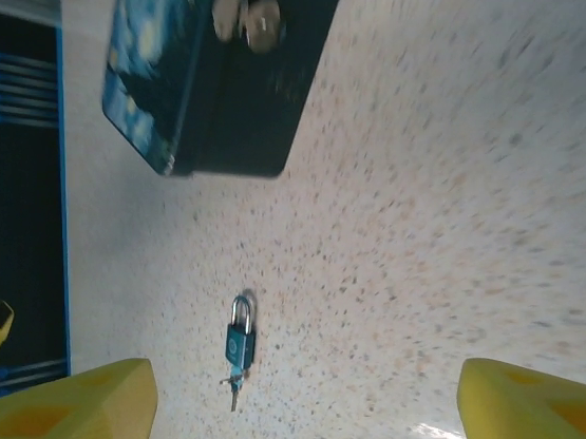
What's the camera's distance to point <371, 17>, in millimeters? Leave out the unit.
205
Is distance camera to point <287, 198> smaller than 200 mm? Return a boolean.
False
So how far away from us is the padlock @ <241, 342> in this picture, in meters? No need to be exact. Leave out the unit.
0.28
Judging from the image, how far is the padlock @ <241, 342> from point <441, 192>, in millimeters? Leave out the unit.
170
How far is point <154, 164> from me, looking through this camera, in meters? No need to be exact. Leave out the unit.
0.22
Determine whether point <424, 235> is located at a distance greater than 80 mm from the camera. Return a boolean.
True
